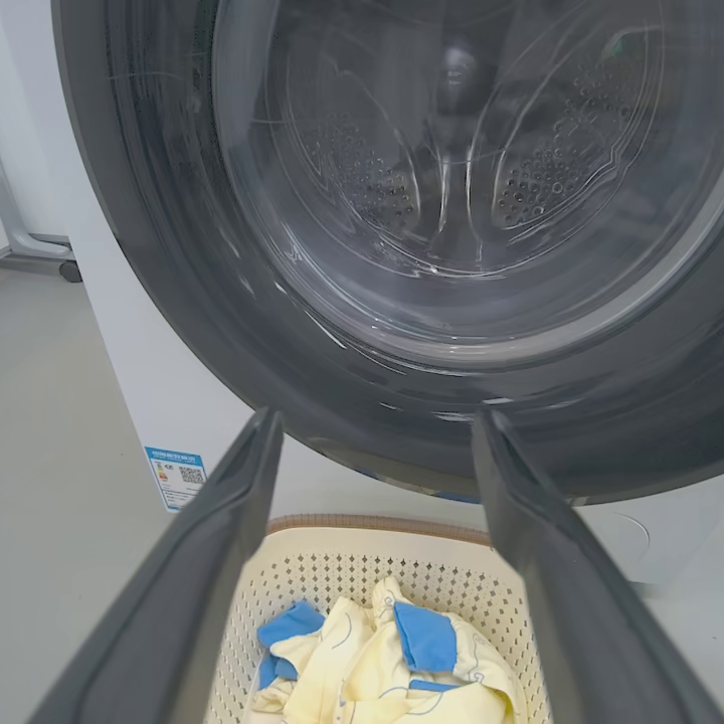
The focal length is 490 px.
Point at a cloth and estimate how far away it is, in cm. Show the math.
Position in the image: (397, 665)
Edges: (270, 651), (496, 651)
Apparent span = 496 − 270 = 226 px
Real span ≈ 19.8 cm
Distance = focal length × real span / apparent span = 490 × 19.8 / 226 = 42.9 cm
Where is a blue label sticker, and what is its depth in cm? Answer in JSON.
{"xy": [178, 469], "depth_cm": 52.9}
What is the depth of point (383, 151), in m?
0.350
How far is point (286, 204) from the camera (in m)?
0.364
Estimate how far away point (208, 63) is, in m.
0.296
